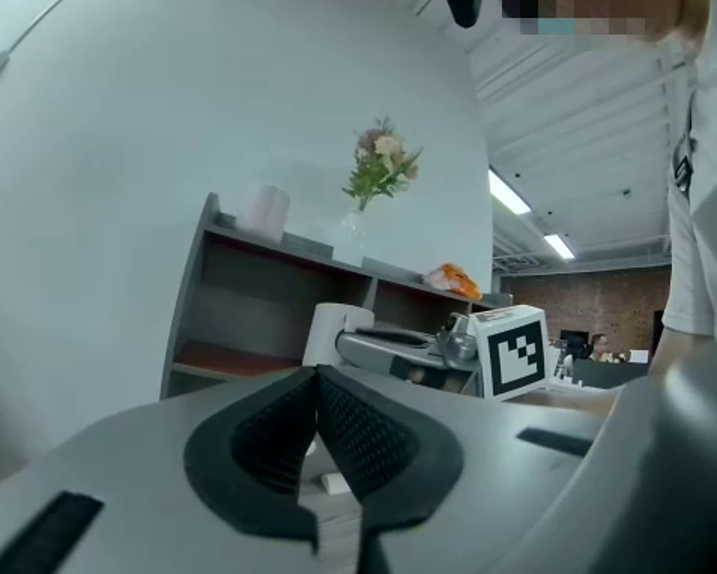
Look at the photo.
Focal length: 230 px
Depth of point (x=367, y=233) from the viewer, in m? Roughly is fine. Roughly 0.59 metres from the viewpoint.
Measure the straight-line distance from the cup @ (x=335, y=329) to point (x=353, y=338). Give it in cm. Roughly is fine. Looks like 3 centimetres.
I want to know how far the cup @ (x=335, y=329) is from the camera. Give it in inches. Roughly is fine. 10 inches or so.
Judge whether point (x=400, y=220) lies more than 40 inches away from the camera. No
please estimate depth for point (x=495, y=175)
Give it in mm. That's 1679 millimetres.
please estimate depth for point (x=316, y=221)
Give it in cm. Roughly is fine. Depth: 52 centimetres.
